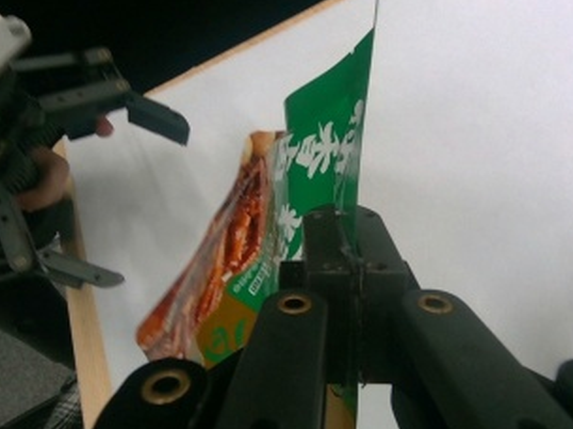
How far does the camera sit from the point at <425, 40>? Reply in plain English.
Measured from the camera, the point at <425, 40> is 33.0 cm away.
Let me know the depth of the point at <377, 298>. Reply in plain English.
The camera sees the point at <377, 298> at a depth of 8.0 cm.
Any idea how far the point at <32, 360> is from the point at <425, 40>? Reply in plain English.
From the point at <32, 360> to the point at <425, 40> it is 117.6 cm.
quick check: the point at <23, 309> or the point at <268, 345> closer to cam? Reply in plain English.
For the point at <23, 309> versus the point at <268, 345>, closer to the camera is the point at <268, 345>.
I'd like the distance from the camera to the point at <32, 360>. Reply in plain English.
Seen from the camera, the point at <32, 360> lies at a depth of 106.3 cm.
